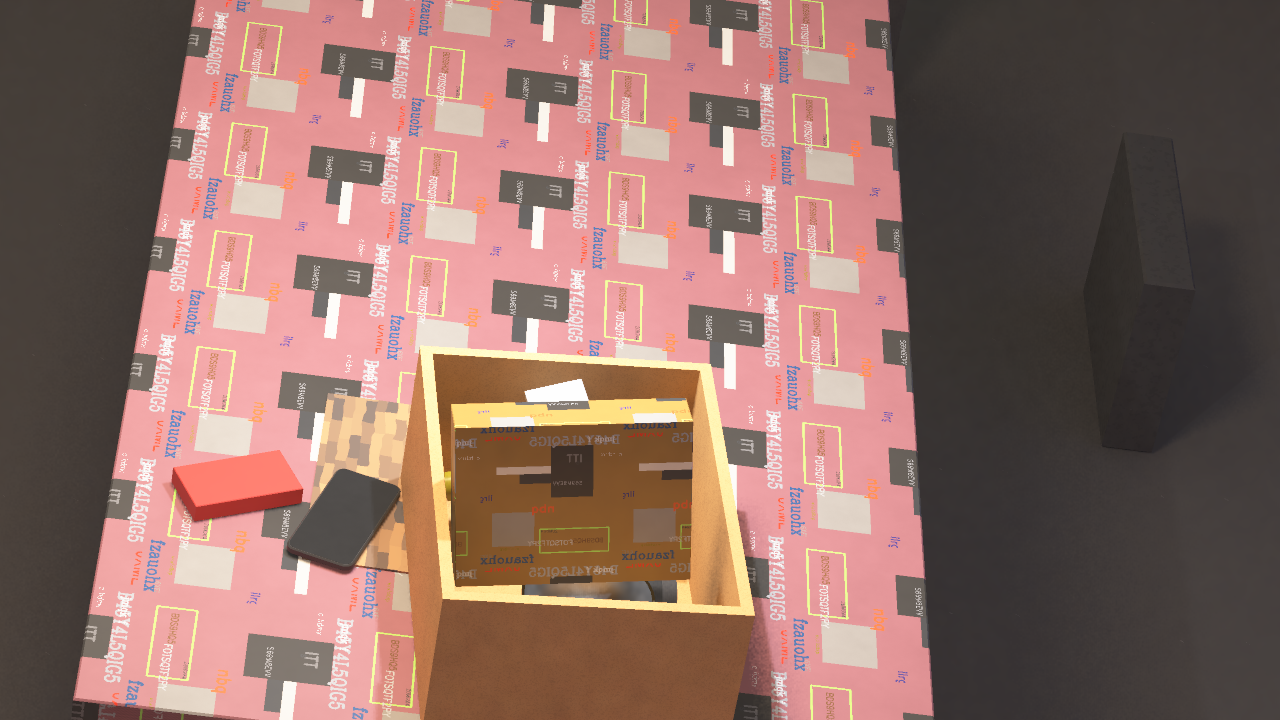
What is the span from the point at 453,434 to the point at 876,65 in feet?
4.204

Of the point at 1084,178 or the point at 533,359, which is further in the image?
the point at 1084,178

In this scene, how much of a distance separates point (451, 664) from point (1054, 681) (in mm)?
1892

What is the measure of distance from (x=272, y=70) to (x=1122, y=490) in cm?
168.7

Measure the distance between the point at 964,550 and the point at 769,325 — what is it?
4.343 feet

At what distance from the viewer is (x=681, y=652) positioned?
428.7cm

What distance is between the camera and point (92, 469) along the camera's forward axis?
606.7 centimetres

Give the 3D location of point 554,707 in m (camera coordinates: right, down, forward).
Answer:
(-0.082, 0.335, 4.314)

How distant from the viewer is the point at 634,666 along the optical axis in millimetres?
4292

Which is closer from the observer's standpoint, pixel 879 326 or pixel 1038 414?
pixel 879 326

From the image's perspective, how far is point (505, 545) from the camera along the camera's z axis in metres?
4.341

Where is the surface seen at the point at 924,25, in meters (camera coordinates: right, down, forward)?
(0.465, -0.547, 7.319)

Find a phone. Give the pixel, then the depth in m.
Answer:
[343,519], 4.553 m

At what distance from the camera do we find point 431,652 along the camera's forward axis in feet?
14.041

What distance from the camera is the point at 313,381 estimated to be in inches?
187.01

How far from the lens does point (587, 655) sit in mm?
4278

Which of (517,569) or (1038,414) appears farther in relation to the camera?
(1038,414)

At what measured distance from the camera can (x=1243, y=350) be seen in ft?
21.987
